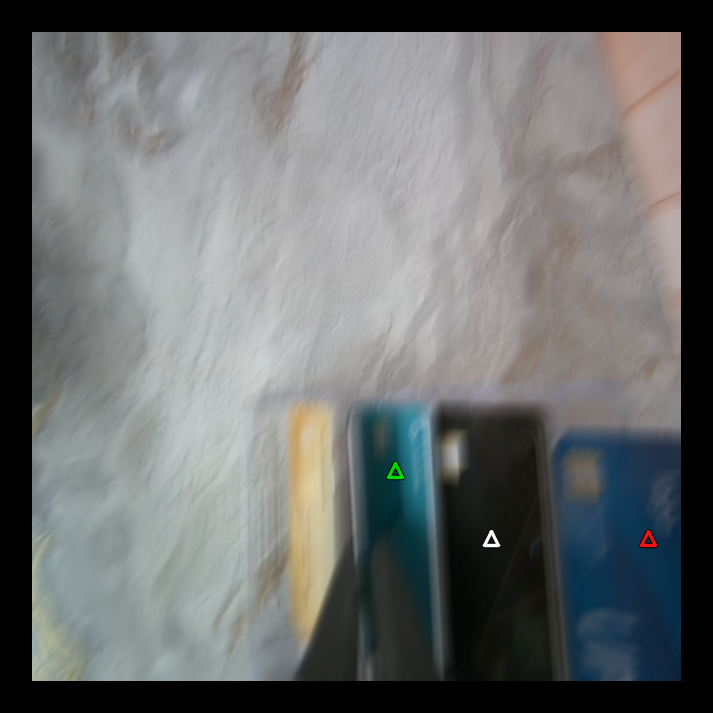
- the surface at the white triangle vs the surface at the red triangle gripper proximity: The surface at the white triangle
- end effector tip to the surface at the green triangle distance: 24 millimetres
